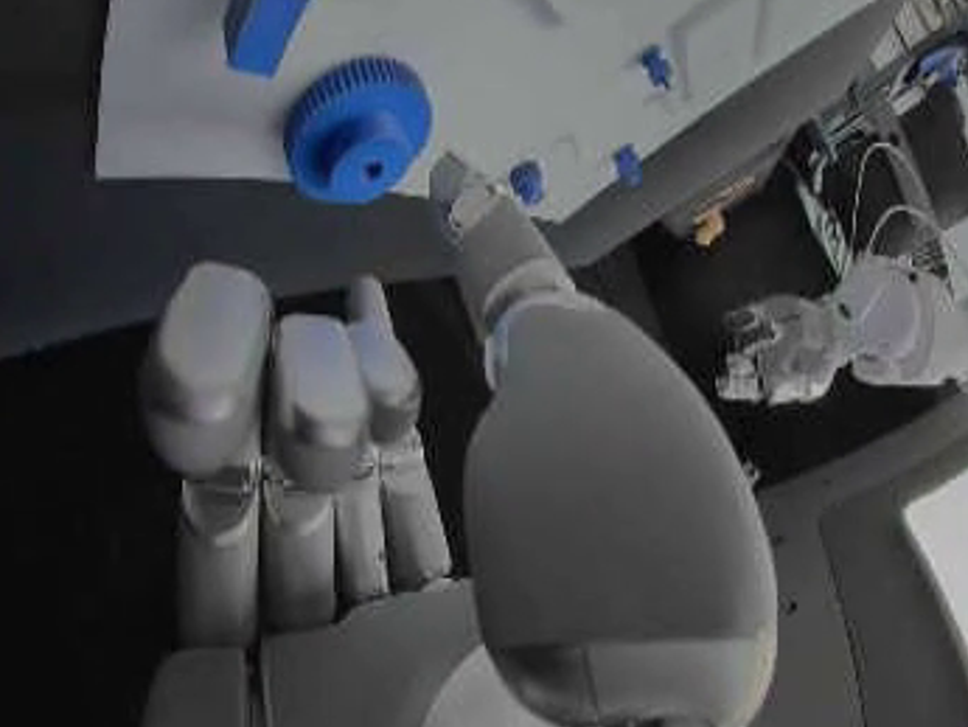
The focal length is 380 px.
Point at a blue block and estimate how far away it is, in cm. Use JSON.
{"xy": [262, 1], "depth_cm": 5.8}
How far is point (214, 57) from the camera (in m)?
0.09
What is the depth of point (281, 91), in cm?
11.0
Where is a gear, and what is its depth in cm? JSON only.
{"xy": [363, 133], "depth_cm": 12.1}
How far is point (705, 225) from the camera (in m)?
1.90
